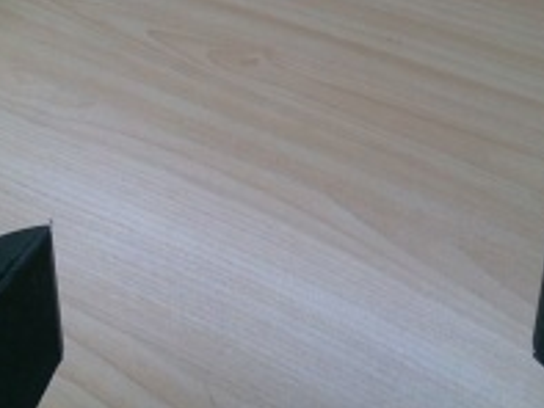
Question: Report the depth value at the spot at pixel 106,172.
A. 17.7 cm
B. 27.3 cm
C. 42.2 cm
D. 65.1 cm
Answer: B. 27.3 cm

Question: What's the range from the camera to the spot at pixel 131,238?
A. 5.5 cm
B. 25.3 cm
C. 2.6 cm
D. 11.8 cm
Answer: B. 25.3 cm

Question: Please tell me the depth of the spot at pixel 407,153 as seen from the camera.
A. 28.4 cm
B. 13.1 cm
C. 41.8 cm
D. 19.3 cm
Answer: A. 28.4 cm

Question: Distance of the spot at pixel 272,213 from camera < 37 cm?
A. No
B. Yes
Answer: B. Yes

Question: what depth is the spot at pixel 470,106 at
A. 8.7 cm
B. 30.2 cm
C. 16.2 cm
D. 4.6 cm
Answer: B. 30.2 cm

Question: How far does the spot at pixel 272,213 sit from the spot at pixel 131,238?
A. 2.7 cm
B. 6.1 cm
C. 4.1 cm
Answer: B. 6.1 cm

